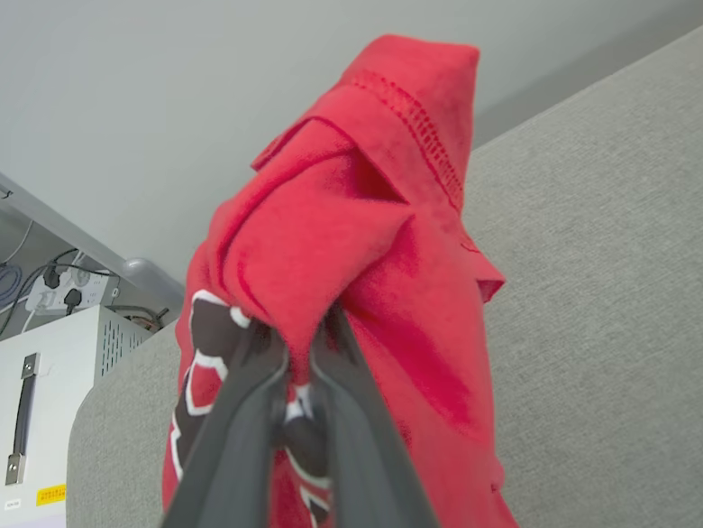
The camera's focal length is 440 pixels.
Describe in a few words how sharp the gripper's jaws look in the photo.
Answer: Blurry and out of focus.
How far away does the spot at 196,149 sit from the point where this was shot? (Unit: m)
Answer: 0.489 m
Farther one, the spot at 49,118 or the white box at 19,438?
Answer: The white box at 19,438
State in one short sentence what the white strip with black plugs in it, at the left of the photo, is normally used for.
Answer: It is normally used to supply electricity to several devices.
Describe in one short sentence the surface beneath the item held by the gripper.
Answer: It is a plain, speckled grey surface that looks like fabric.
